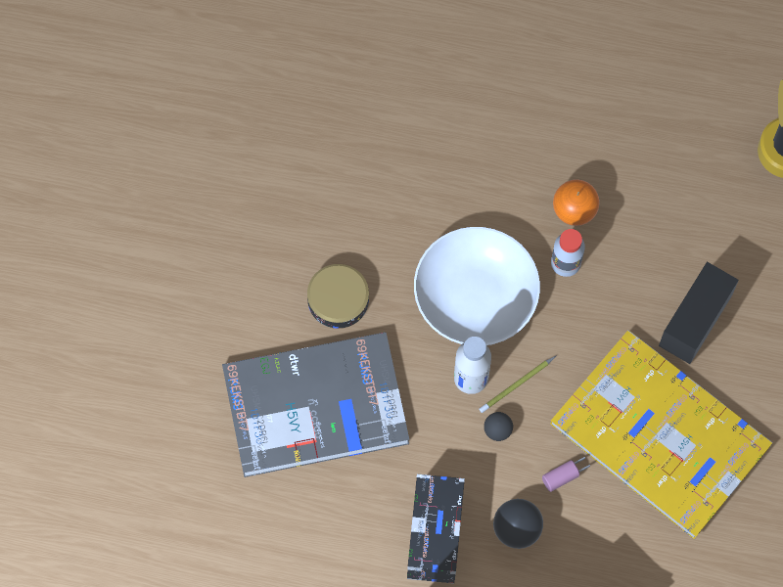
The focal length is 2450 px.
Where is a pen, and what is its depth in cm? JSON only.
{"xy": [516, 384], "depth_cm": 335.1}
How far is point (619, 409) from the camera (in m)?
3.33
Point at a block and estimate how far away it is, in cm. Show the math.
Pixel: (698, 312)
Edge pixels: (673, 353), (723, 271)
Size in pixels = √((723 - 673)² + (353 - 271)²) = 96 px
Physical size ≈ 13.2 cm
Distance = focal length × physical size / size in pixels = 2450 × 13.2 / 96 = 336.9 cm
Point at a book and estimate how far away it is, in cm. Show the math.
Pixel: (315, 404)
Edge pixels: (232, 420), (398, 387)
Size in pixels = √((398 - 232)² + (420 - 387)²) = 169 px
Physical size ≈ 22.8 cm
Distance = focal length × physical size / size in pixels = 2450 × 22.8 / 169 = 330.5 cm
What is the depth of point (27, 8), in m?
3.54
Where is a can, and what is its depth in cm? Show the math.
Pixel: (338, 295)
Edge pixels: (338, 264), (338, 328)
Size in pixels = 328 - 264 = 64 px
Physical size ≈ 8.9 cm
Distance = focal length × physical size / size in pixels = 2450 × 8.9 / 64 = 340.7 cm
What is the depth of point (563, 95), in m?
3.50
